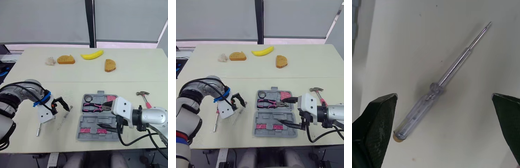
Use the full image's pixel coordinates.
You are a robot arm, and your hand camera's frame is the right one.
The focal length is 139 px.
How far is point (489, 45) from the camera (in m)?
0.11
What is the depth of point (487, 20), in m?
0.10
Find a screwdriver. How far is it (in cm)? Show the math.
Position in the image: (439, 86)
Edges: (395, 140), (487, 24)
Apparent size = √((487 − 395)² + (140 − 24)²) = 148 px
Actual size ≈ 13.7 cm
Depth = focal length × actual size ÷ apparent size = 139 × 13.7 ÷ 148 = 12.9 cm
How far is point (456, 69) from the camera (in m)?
0.12
